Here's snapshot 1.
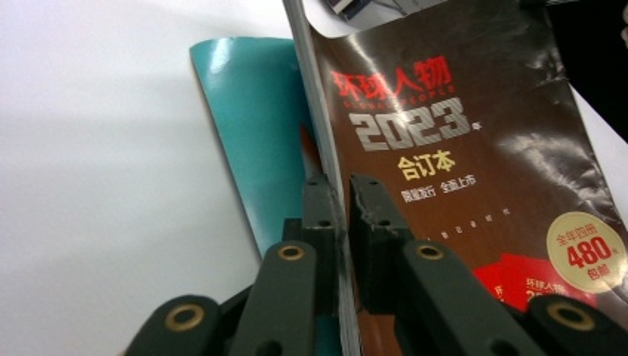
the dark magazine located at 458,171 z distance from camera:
18.4 cm
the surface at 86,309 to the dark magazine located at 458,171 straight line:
17.9 cm
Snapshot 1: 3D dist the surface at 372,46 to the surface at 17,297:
19.3 cm
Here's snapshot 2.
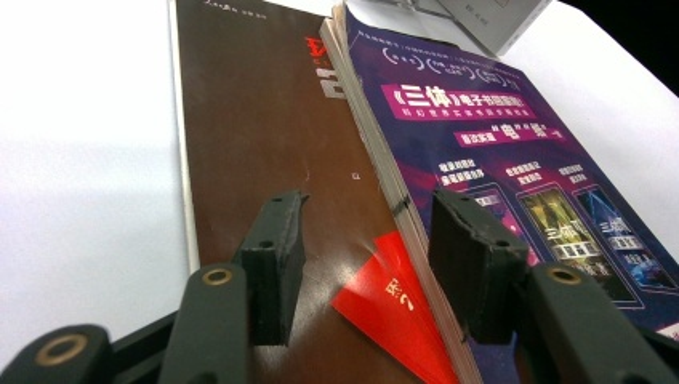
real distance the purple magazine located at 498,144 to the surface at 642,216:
11.6 cm
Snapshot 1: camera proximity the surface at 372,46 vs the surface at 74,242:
The surface at 74,242
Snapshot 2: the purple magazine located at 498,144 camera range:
18.3 cm
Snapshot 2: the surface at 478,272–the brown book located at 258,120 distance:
9.8 cm
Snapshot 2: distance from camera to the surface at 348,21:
17.7 cm
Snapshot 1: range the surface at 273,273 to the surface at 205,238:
5.7 cm
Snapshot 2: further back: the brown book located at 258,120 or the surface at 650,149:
The surface at 650,149
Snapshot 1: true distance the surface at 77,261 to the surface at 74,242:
0.6 cm
